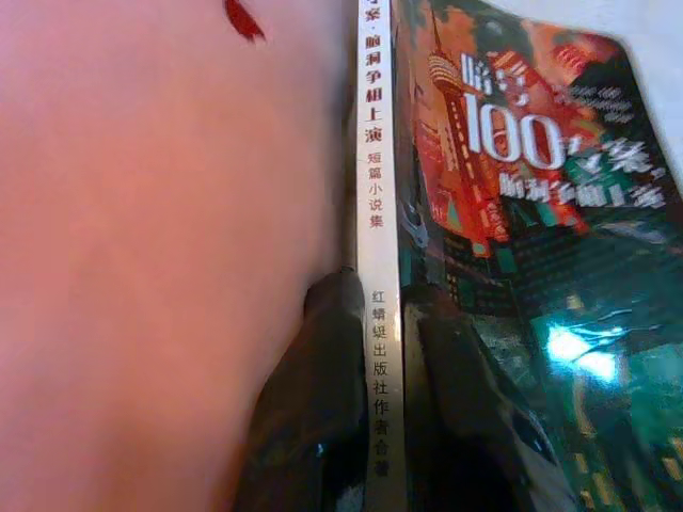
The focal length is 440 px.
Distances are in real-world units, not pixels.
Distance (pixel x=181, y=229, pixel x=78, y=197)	1.6 centimeters
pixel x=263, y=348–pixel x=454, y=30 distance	14.7 centimeters
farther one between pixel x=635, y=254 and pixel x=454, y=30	pixel x=454, y=30
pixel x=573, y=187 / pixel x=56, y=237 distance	14.8 centimeters
